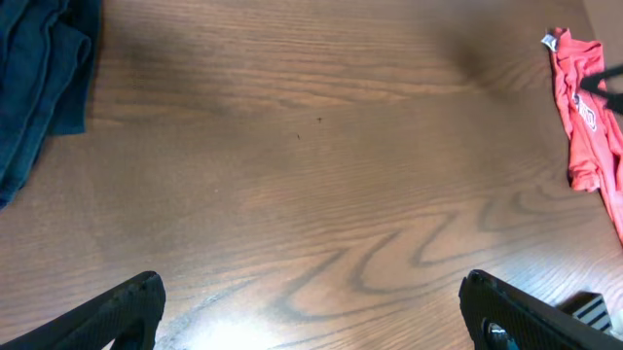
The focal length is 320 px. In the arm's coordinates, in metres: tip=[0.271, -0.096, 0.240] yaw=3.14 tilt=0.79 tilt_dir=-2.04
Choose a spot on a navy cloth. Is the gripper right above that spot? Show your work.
Navy cloth: at (49, 27)
Going straight down, the gripper lands at: (207, 259)
Offset right in the picture ≈ -0.141 m
Offset up in the picture ≈ 0.177 m
Picture right, in the arm's axes = (cos(yaw), sin(yaw)) = (cos(3.14), sin(3.14)) = (-1.000, 0.002)
Picture up, in the arm's axes = (-sin(yaw), cos(yaw)) = (-0.002, -1.000)
Move = offset right × picture right + offset up × picture up = -0.141 × (-1.000, 0.002) + 0.177 × (-0.002, -1.000) = (0.141, -0.177) m
Goal = tip + move = (0.271, -0.096) + (0.141, -0.177) = (0.412, -0.273) m
Distance to move = √(0.141² + (-0.177)²) = 0.226 m
Lined up (within 0.02 m)? 0.226 ≥ 0.02, so no
